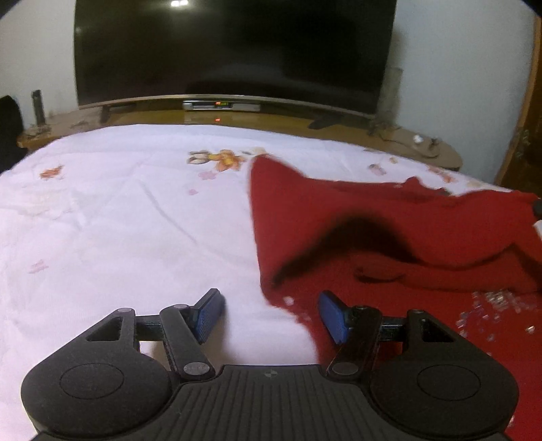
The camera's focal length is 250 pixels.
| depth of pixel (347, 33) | 22.8 inches. |
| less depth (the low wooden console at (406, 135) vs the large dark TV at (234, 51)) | The large dark TV. |
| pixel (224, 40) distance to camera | 24.6 inches. |
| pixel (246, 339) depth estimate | 5.2 inches. |
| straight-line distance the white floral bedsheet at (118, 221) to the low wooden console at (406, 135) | 39.9 inches. |
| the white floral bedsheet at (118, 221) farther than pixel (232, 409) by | 5.6 inches. |
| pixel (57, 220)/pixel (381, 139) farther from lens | Pixel (381, 139). |
